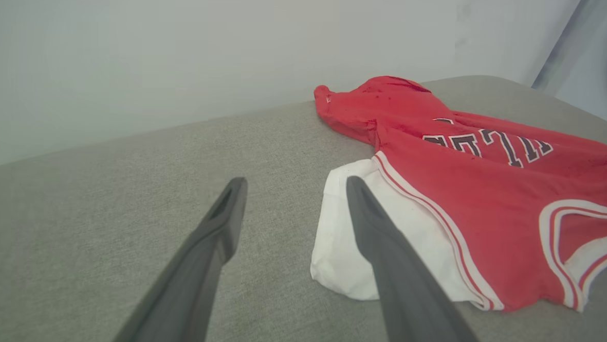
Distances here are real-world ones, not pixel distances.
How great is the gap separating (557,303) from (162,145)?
0.437m

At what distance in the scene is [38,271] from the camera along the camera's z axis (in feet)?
0.636

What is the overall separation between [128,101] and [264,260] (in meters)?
0.474

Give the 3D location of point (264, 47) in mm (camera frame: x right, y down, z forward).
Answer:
(-82, -258, 516)

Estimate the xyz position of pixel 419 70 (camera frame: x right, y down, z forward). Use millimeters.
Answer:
(328, -286, 699)

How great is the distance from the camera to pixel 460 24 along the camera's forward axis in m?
0.653

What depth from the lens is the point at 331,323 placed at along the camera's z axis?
17.2 cm

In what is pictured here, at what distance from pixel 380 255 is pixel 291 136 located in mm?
275

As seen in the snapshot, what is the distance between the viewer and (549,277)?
7.38 inches

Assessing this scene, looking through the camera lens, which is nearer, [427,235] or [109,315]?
[109,315]

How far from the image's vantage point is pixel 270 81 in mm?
564

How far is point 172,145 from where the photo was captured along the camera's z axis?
33.0cm

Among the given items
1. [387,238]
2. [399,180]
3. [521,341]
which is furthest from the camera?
[399,180]

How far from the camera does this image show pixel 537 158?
26.8cm

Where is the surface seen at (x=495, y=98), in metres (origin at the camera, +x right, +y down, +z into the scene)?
(0.354, -0.134, 0.447)

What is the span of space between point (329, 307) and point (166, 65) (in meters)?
0.505

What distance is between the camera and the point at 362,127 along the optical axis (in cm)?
31.8

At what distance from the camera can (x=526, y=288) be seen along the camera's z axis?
180 millimetres

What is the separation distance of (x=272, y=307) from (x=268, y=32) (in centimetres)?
49.8

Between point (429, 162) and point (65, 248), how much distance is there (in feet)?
1.145

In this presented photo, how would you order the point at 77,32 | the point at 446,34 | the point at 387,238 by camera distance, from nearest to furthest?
1. the point at 387,238
2. the point at 77,32
3. the point at 446,34

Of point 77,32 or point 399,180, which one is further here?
point 77,32
